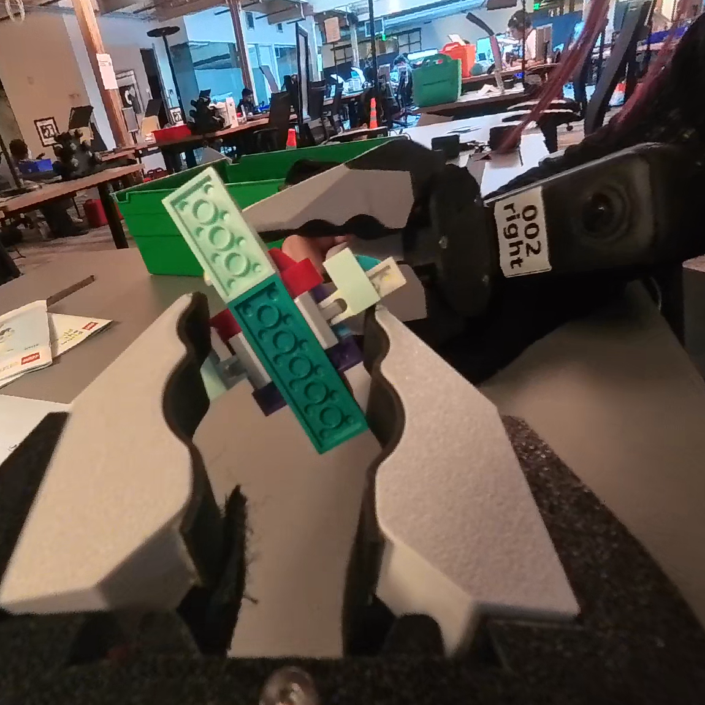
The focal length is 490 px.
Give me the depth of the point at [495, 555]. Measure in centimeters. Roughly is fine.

About 7 centimeters.

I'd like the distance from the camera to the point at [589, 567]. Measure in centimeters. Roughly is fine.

About 7 centimeters.

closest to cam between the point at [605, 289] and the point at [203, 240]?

The point at [203, 240].

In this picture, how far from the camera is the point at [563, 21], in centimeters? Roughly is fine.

About 479 centimeters.

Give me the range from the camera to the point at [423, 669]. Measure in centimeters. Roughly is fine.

About 5 centimeters.

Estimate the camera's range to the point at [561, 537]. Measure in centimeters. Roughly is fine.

About 8 centimeters.

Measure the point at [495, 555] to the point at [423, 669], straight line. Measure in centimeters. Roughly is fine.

About 2 centimeters.

